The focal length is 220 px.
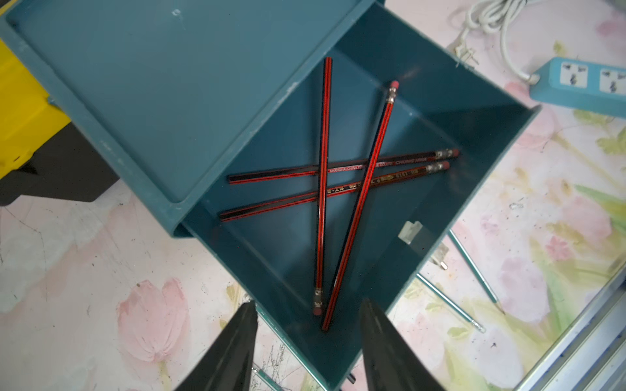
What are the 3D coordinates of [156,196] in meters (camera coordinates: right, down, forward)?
(-0.082, 0.003, 0.120)

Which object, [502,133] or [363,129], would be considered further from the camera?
[363,129]

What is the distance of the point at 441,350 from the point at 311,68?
0.356 m

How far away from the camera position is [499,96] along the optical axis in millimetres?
134

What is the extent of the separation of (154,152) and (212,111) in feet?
0.131

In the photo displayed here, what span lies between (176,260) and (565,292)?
54.9 centimetres

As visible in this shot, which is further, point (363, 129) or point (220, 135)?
point (363, 129)

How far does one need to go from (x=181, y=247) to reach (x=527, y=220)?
0.512 m

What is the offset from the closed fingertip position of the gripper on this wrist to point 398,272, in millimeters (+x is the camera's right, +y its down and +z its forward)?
(52, -6, 32)

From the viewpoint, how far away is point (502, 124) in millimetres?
143

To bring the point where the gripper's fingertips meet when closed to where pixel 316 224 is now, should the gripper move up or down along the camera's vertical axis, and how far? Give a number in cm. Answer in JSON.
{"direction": "up", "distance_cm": 2.5}

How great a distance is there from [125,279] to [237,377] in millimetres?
380

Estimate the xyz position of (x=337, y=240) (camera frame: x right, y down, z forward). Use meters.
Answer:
(0.024, 0.038, 0.178)

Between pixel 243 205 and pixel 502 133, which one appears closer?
pixel 502 133

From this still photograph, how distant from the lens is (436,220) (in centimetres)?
13.2

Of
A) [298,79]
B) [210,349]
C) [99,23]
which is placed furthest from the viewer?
[99,23]

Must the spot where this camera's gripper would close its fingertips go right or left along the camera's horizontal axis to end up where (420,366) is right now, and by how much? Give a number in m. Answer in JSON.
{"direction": "right", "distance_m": 0.031}

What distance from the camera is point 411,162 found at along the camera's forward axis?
0.183 metres

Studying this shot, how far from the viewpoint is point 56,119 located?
23.6 centimetres

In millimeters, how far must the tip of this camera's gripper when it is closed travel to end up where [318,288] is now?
77

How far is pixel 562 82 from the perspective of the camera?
31.3 cm

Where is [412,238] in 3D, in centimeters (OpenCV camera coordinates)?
(6.7, 2.9, 14.2)

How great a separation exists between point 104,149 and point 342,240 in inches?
6.56

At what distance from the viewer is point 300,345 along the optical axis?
117 millimetres

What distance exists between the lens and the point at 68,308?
1.120 feet

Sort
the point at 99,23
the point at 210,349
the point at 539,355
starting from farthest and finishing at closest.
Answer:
the point at 539,355 > the point at 99,23 > the point at 210,349

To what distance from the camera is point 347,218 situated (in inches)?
7.06
